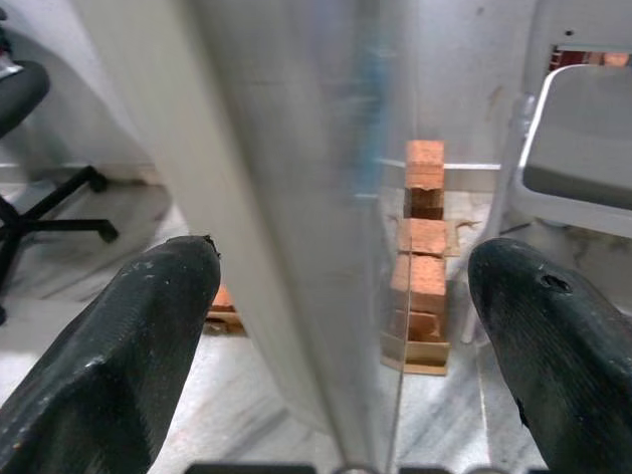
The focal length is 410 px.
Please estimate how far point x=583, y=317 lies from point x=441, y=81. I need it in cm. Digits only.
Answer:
97.9
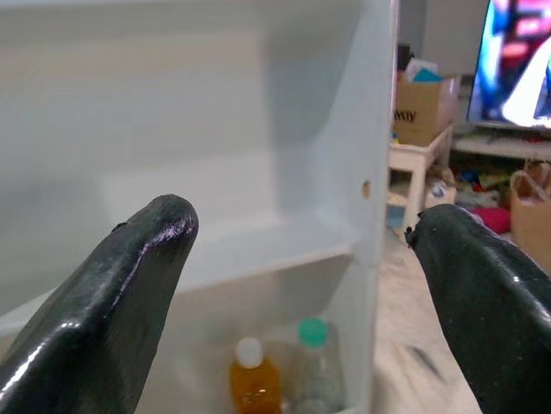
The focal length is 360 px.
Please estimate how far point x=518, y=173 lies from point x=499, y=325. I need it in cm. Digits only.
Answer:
141.4
